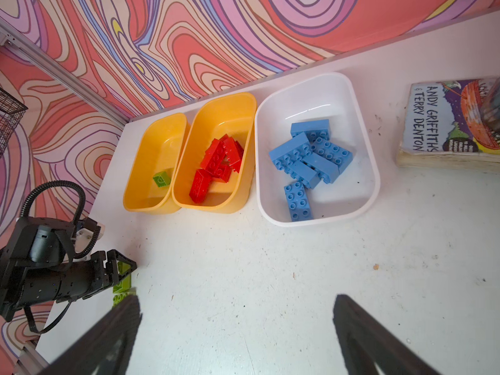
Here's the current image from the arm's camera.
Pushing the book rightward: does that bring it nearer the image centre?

No

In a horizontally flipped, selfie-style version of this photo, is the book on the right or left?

Left

